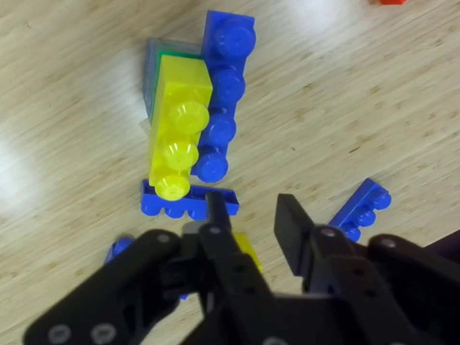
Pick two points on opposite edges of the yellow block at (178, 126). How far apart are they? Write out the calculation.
Real size ≈ 10.3 cm
Edge pixels: (168, 199), (189, 58)
Size in the image = √((189 - 168)² + (199 - 58)²) = 143 px
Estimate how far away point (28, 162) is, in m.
0.420
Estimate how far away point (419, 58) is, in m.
0.444
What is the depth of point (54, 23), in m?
0.361
